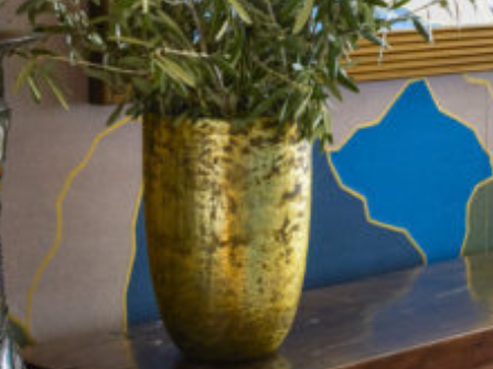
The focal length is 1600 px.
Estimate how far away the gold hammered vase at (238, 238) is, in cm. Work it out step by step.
Endpoints: (226, 120), (226, 362)
Actual size ~ 28.3 cm
Size in the image = 362 - 120 = 242 px
Distance from the camera = focal length * actual size / size in the image = 1600 * 28.3 / 242 = 187.1 cm
